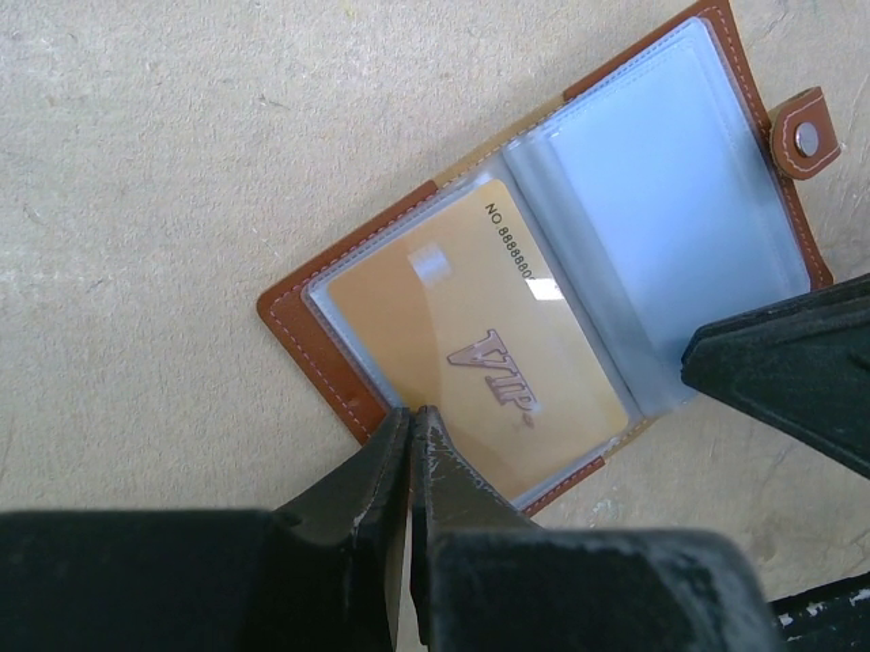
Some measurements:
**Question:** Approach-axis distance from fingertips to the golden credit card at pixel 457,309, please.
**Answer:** Approx. 2 cm.

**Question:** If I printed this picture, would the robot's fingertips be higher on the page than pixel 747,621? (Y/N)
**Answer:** Y.

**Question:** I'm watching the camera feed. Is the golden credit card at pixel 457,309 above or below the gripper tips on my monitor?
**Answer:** Above.

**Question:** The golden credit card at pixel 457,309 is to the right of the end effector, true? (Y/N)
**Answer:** Y

